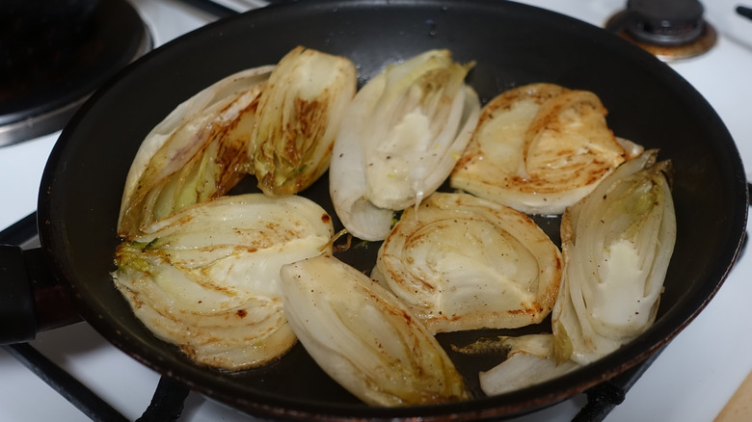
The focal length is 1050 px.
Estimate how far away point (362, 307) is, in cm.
41.3
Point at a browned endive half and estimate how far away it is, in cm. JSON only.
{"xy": [540, 148], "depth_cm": 49.0}
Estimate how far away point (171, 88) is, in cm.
49.5
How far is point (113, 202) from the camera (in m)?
0.46
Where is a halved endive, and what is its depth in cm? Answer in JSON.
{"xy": [221, 275], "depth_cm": 43.9}
